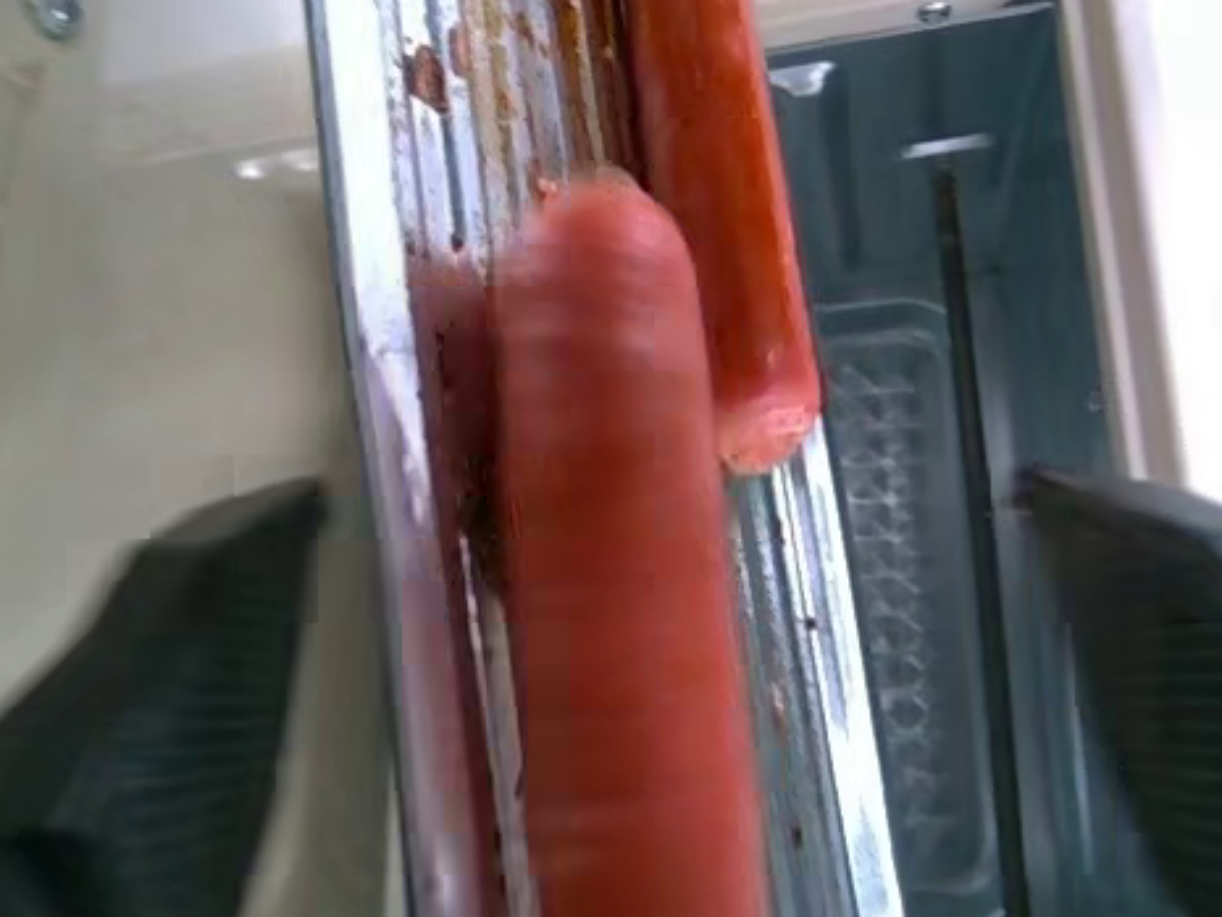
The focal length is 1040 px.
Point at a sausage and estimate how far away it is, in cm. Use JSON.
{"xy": [642, 818], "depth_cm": 7.6}
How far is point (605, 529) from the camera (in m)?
0.08
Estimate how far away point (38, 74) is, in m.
0.22
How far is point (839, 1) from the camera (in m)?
0.27
